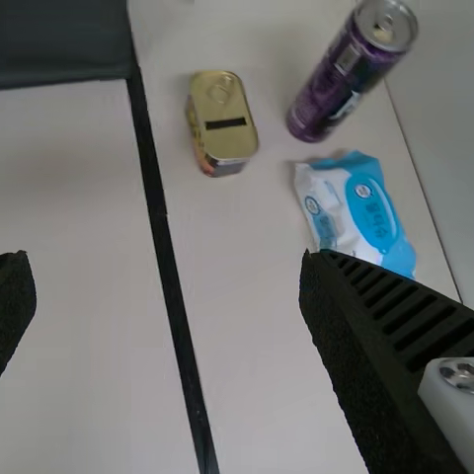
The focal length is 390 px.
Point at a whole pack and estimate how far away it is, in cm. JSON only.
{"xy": [361, 213], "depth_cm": 37.2}
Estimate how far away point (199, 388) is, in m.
0.366
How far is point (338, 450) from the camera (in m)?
0.367
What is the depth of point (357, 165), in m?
0.398
